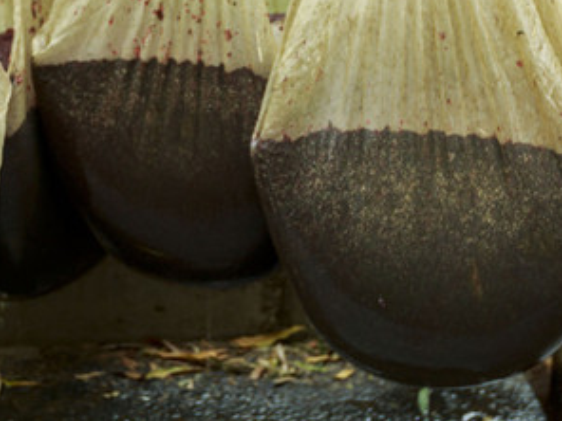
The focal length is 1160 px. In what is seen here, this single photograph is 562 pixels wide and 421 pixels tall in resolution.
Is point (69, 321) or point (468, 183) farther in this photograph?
point (69, 321)

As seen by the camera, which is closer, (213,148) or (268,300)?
(213,148)

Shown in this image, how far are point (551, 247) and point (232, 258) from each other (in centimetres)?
45

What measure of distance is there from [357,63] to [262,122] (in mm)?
136

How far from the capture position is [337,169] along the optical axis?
1431 millimetres

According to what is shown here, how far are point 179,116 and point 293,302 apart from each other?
872mm

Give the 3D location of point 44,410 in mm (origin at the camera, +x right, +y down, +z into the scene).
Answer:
(-428, 363, 2107)

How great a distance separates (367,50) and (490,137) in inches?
7.1

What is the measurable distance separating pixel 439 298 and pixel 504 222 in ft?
0.40

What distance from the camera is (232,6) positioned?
1560 millimetres

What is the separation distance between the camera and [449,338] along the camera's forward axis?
1498 mm

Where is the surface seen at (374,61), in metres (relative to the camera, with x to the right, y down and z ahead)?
(0.11, -0.18, 1.41)

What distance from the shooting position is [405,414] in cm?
216

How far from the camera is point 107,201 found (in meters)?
1.65

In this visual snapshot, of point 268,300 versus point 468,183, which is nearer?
point 468,183

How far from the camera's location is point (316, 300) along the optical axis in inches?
59.7

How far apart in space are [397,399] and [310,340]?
249mm

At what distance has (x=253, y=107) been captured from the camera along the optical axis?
159cm

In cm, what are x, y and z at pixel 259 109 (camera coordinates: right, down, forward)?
(-3, -14, 158)

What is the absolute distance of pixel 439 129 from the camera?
142cm

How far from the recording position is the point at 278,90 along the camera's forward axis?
4.68 feet
